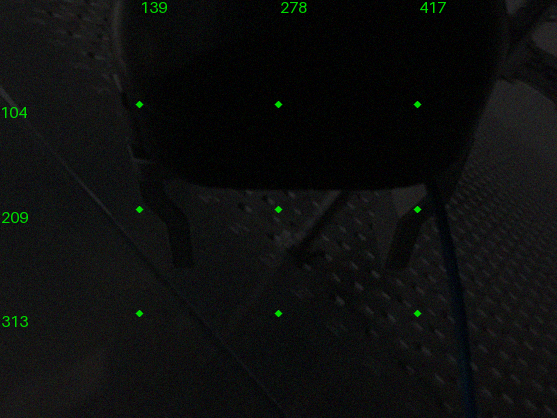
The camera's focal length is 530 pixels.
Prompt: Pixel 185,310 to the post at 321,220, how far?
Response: 81 millimeters

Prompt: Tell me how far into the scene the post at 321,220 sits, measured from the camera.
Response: 232 millimeters

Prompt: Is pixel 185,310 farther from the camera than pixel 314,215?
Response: no

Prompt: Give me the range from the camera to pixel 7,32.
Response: 250 millimeters

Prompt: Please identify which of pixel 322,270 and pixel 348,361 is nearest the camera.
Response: pixel 348,361

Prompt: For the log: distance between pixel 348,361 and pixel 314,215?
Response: 65 millimeters

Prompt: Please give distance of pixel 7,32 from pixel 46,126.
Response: 74 millimeters

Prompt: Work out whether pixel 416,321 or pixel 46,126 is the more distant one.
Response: pixel 416,321

